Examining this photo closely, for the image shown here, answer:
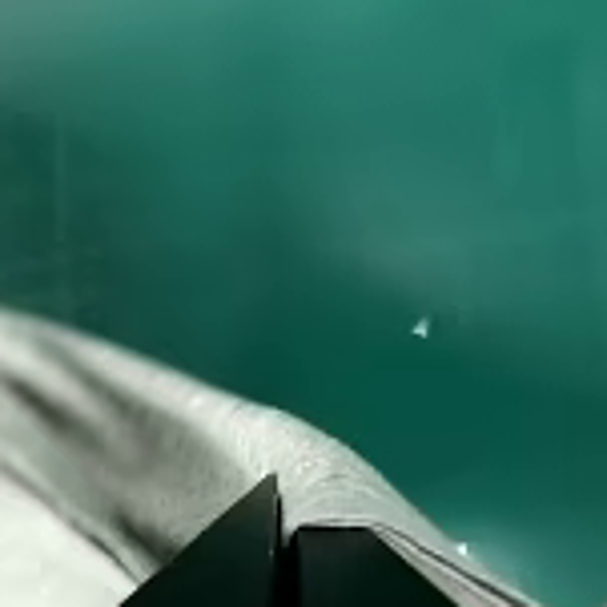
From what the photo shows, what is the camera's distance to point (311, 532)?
13.6 cm

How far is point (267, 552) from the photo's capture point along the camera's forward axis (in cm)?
13.0

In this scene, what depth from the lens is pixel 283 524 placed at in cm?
14.2

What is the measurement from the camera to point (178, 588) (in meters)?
0.116

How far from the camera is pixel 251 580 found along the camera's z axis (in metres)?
0.119

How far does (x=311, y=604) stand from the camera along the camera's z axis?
0.374 feet

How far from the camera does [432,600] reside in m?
0.113

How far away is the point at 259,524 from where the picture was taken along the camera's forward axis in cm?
13.9

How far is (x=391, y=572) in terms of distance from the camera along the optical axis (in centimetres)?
12.1
